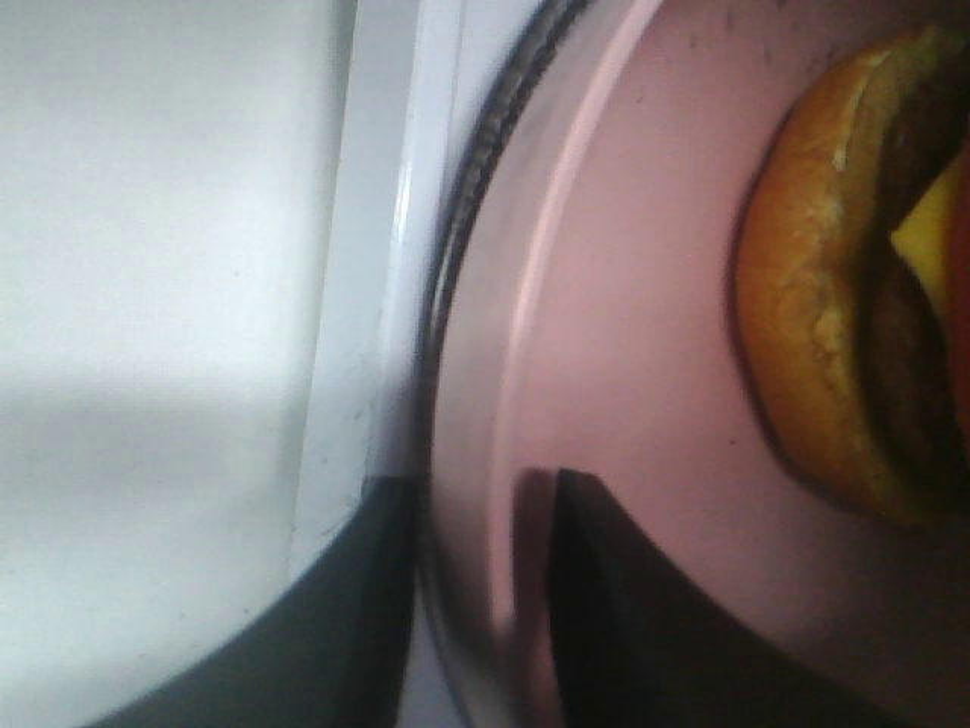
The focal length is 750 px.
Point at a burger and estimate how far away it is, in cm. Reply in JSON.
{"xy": [854, 258], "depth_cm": 13.9}
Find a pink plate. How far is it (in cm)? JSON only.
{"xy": [591, 360], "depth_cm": 14.1}
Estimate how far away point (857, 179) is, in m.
0.14
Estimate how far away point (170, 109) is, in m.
0.15
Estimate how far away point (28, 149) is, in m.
0.14
